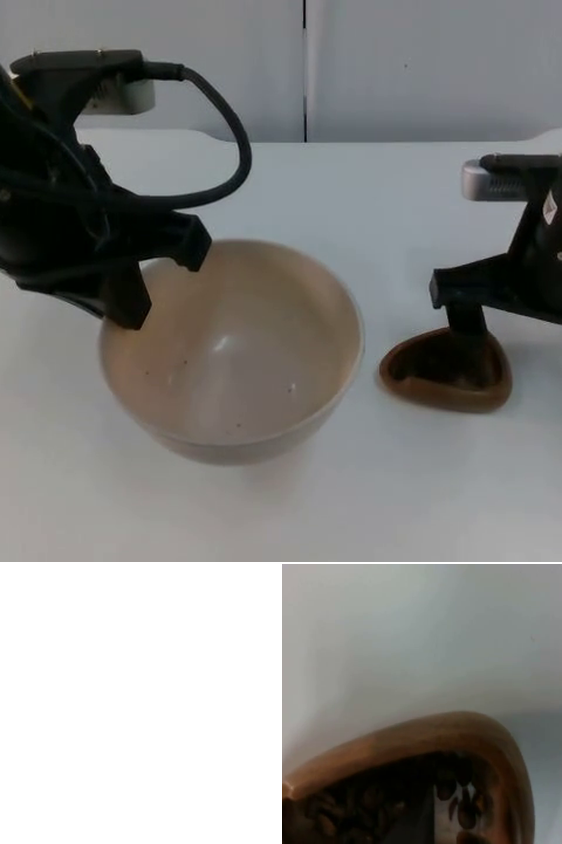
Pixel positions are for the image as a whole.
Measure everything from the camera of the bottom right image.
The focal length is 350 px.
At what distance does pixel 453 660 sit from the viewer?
13.0 centimetres

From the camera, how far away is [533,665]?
127 mm

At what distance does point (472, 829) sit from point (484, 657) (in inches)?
2.57

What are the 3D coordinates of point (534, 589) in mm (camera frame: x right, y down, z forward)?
(39, -39, 123)

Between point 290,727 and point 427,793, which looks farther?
point 290,727

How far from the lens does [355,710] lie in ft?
0.45

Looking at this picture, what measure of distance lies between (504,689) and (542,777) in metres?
0.04

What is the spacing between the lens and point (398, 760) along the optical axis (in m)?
0.12

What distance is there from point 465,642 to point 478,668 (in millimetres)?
10

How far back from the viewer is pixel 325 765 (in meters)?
0.12

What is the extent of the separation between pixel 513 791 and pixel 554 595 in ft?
0.22

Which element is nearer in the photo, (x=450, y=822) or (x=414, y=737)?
(x=414, y=737)

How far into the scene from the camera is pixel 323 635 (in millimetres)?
133

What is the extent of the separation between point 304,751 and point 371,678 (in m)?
0.04

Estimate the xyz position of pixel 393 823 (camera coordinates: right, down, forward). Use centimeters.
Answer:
(-1.1, 4.5, 13.3)

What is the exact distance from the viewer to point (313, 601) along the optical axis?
131mm

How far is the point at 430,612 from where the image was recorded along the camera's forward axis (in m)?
0.13

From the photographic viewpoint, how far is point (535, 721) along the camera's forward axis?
5.12 inches

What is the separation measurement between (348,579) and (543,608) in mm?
69

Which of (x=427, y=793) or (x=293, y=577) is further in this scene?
(x=293, y=577)

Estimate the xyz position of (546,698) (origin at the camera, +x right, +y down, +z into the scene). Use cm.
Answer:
(4.5, -0.2, 12.8)
